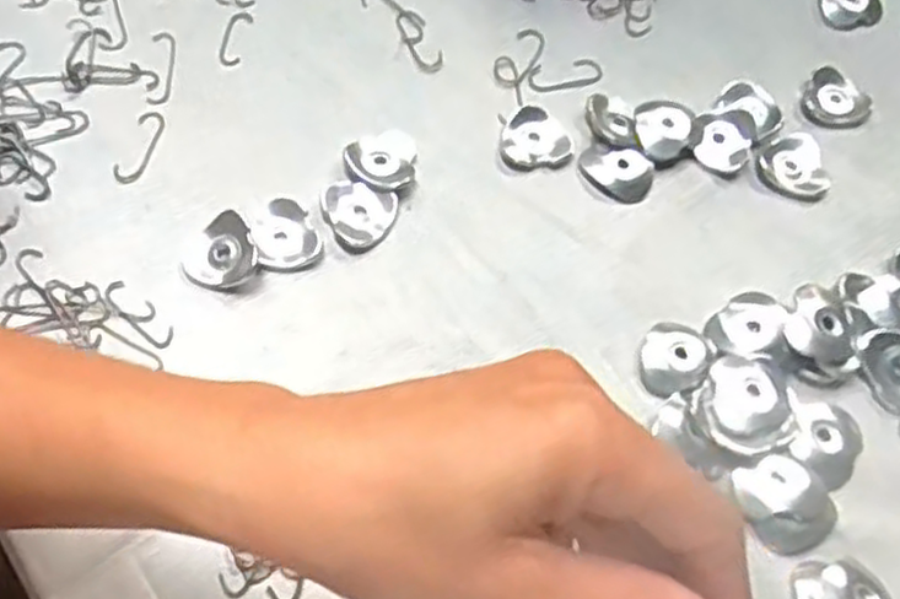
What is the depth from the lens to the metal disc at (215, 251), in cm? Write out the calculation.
Edge pixels: (228, 210), (228, 292)
True span across the view ≈ 3.8 cm
Span in the image = 292 - 210 = 82 px
Focal length ≈ 910 px
Distance = focal length * true span / span in the image = 910 * 3.8 / 82 = 42.2 cm
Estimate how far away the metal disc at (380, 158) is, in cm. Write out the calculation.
Edge pixels: (343, 160), (416, 160)
True span across the view ≈ 3.6 cm
Span in the image = 416 - 343 = 73 px
Distance = focal length * true span / span in the image = 910 * 3.6 / 73 = 44.9 cm
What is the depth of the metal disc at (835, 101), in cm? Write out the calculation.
Edge pixels: (799, 101), (871, 101)
True span across the view ≈ 3.8 cm
Span in the image = 871 - 799 = 72 px
Distance = focal length * true span / span in the image = 910 * 3.8 / 72 = 48.0 cm
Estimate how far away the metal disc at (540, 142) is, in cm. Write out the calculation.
Edge pixels: (498, 143), (573, 143)
True span across the view ≈ 3.7 cm
Span in the image = 573 - 498 = 75 px
Distance = focal length * true span / span in the image = 910 * 3.7 / 75 = 44.9 cm
